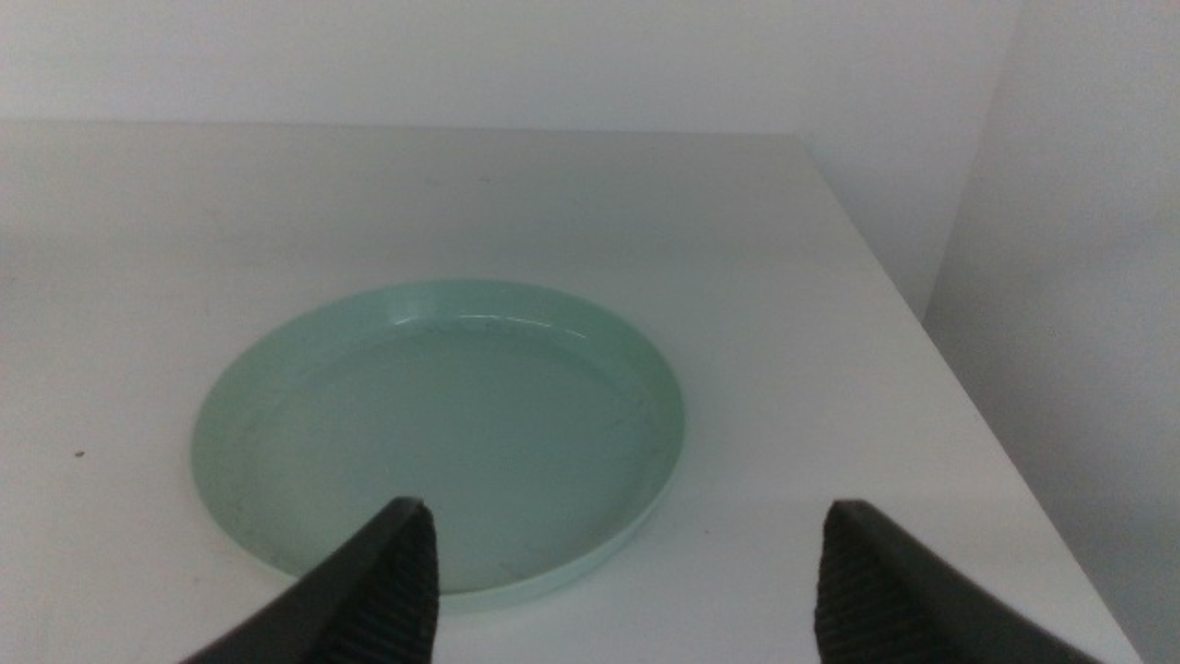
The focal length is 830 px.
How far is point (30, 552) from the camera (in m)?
0.283
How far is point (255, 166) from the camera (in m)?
0.554
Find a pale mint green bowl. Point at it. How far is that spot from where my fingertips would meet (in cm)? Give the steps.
Where the fingertips would meet: at (629, 561), depth ~ 11.9 cm
Pale mint green bowl: at (476, 395), depth ~ 36.0 cm
Ahead = object depth - fingertip depth = 36.0 - 11.9 = 24.1 cm
Right of the fingertips ~ -5.1 cm
Down from the fingertips ~ -0.6 cm
Distance = sqrt(ahead**2 + right**2 + down**2) = sqrt(24.1**2 + (-5.1)**2 + (-0.6)**2) = 24.6 cm
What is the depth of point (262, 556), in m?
0.281
